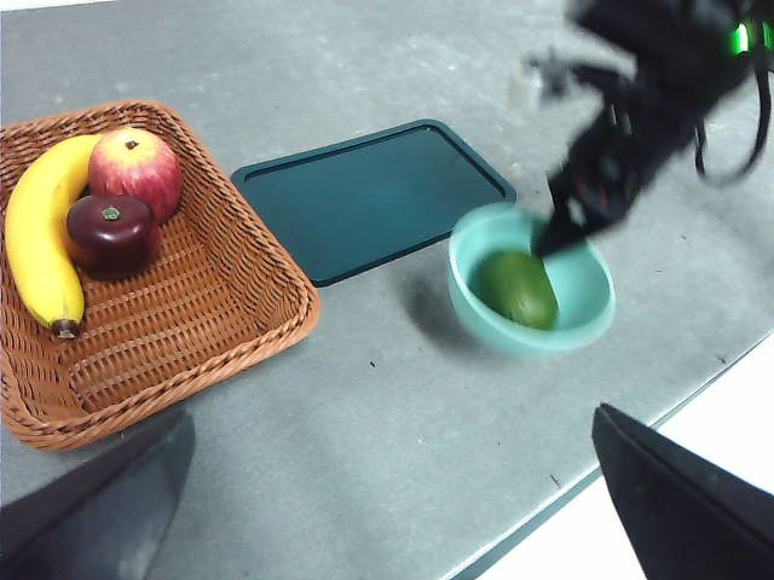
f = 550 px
I need the width of the avocado. Answer in a sentence.
It measures about 55 millimeters.

For the log: distance between the red-orange fruit at (137,168) and the avocado at (518,286)? Answer in a sentence.
They're about 302 millimeters apart.

Determine whether the banana or the dark flat tray is closer to the camera. Tell me briefly.
The banana, it seems.

Along the viewing direction, how far away is the teal bowl? Tell me briefly.
Around 428 millimeters.

